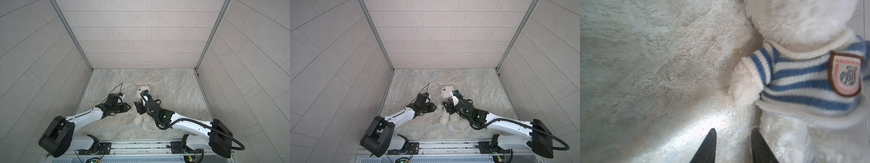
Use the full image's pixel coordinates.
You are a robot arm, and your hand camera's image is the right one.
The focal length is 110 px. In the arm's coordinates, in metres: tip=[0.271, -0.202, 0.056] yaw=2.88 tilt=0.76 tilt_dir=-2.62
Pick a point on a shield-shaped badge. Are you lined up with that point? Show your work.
Shield-shaped badge: pixel (846, 74)
Spot straight below the gripper: (709, 116)
Offset right in the picture: about 0.083 m
Offset up in the picture: about 0.047 m
Picture right, in the arm's axes = (cos(yaw), sin(yaw)) = (cos(2.88), sin(2.88)) = (-0.966, 0.259)
Picture up, in the arm's axes = (-sin(yaw), cos(yaw)) = (-0.259, -0.966)
Move = offset right * picture right + offset up * picture up = 0.083 * (-0.966, 0.259) + 0.047 * (-0.259, -0.966) = (-0.092, -0.024) m
Goal = tip + move = (0.271, -0.202) + (-0.092, -0.024) = (0.179, -0.226) m
Distance to move = sqrt((-0.092)^2 + (-0.024)^2) = 0.095 m
Lined up (within 0.02 m)? 0.095 >= 0.02, so no
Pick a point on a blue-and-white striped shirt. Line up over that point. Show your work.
Blue-and-white striped shirt: pixel (801, 74)
Spot straight below the gripper: (709, 116)
Offset right in the picture: about 0.066 m
Offset up in the picture: about 0.047 m
Picture right, in the arm's axes = (cos(yaw), sin(yaw)) = (cos(2.88), sin(2.88)) = (-0.966, 0.259)
Picture up, in the arm's axes = (-sin(yaw), cos(yaw)) = (-0.259, -0.966)
Move = offset right * picture right + offset up * picture up = 0.066 * (-0.966, 0.259) + 0.047 * (-0.259, -0.966) = (-0.076, -0.028) m
Goal = tip + move = (0.271, -0.202) + (-0.076, -0.028) = (0.195, -0.230) m
Distance to move = sqrt((-0.076)^2 + (-0.028)^2) = 0.081 m
Lined up before the move (within 0.02 m)? 0.081 >= 0.02, so no
